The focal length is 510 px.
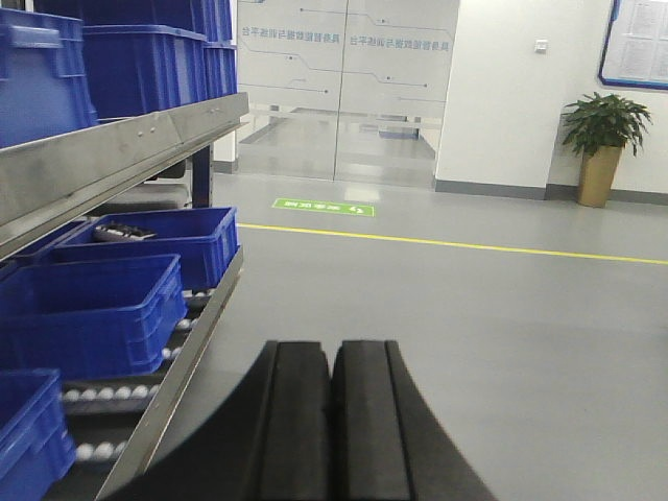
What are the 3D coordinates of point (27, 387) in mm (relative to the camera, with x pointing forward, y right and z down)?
(812, -462, 252)

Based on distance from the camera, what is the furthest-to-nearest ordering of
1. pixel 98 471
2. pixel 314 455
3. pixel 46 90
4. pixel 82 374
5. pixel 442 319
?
pixel 442 319
pixel 82 374
pixel 98 471
pixel 46 90
pixel 314 455

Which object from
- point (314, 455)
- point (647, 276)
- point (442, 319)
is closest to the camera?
point (314, 455)

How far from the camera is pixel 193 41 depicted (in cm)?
114.8

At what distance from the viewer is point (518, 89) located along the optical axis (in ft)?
13.572

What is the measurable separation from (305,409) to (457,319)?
7.055ft

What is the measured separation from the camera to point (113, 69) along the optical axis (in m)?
0.924

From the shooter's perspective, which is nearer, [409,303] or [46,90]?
[46,90]

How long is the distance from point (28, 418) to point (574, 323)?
2.067 metres

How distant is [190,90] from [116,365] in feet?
2.013

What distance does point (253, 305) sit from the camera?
2.137 m

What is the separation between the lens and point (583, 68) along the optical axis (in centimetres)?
424.3

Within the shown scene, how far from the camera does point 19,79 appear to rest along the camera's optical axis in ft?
2.030

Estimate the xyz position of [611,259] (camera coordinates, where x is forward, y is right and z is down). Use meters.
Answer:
(2.988, 1.671, 0.186)

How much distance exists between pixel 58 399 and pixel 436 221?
295.0 cm

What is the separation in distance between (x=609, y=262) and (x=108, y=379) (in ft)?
9.201

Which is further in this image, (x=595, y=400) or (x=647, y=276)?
(x=647, y=276)

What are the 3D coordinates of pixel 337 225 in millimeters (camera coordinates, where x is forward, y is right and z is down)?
(3274, 101, -8)

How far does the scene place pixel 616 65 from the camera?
13.862 feet

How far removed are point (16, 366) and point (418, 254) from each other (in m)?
2.155

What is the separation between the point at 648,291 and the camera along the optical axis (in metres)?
2.567

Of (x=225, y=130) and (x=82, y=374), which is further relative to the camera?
(x=225, y=130)

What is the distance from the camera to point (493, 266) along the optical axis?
2.755 m
